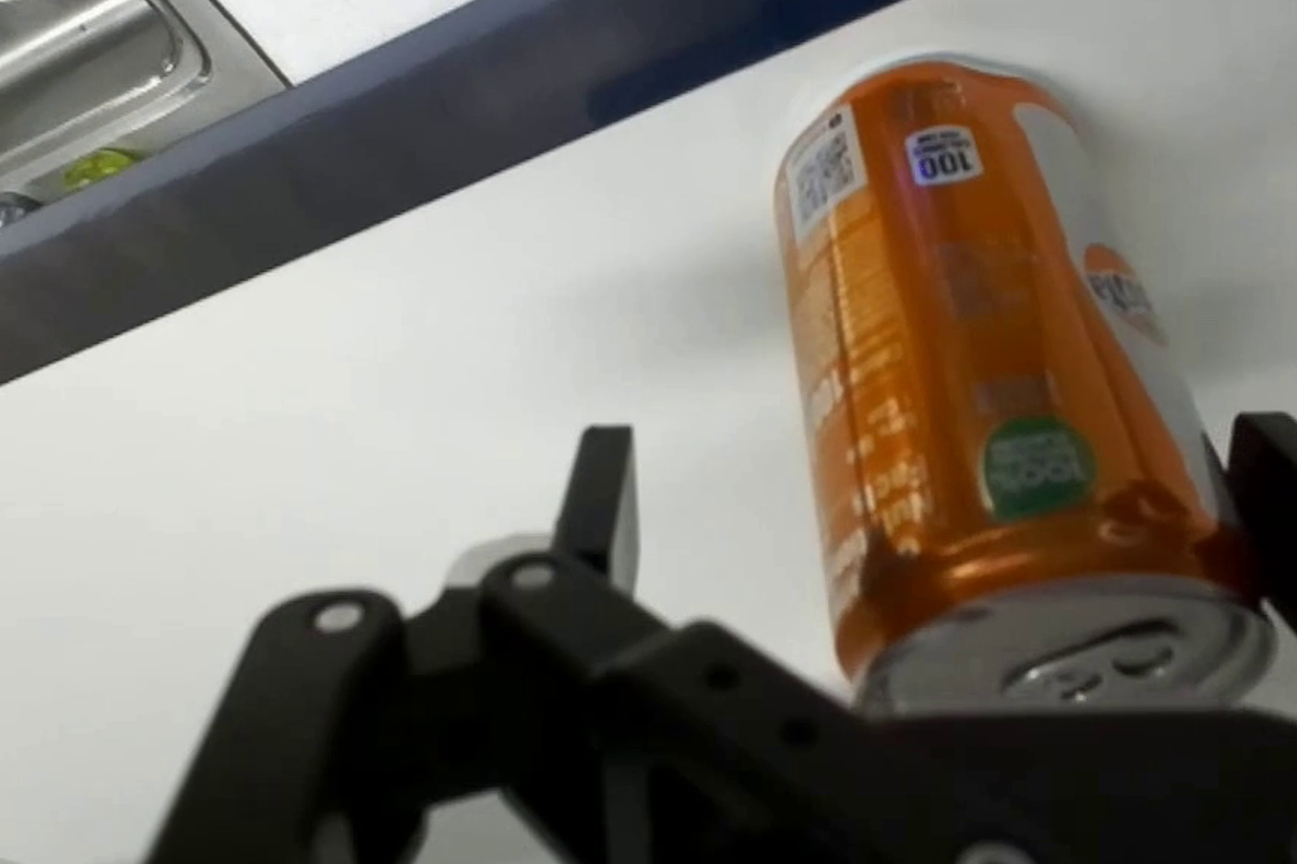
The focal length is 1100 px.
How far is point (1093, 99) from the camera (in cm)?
19.8
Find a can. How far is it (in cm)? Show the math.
Position in the image: (970, 307)
Edges: (805, 418), (1176, 368)
Size in the image = √((1176 - 805)² + (418 - 368)²) = 374 px
Real size ≈ 5.5 cm
Depth = focal length · real size / size in the image = 1100 · 5.5 / 374 = 16.2 cm
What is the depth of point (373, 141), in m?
0.236
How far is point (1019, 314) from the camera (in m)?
0.154
